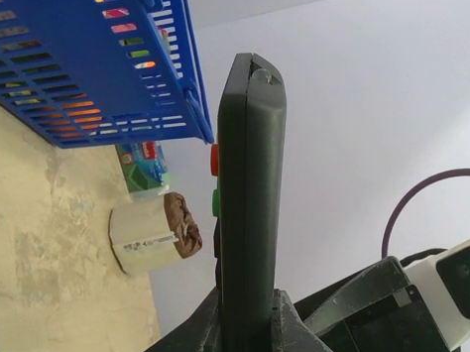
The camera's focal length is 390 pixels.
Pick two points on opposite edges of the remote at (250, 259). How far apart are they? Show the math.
Real span ≈ 1.4 cm
Endpoints: (219, 258), (275, 260)
Span in the image = √((275 − 219)² + (260 − 258)²) = 56 px
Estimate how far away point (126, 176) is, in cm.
75.4
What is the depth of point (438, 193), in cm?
81.3
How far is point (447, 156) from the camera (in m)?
0.819
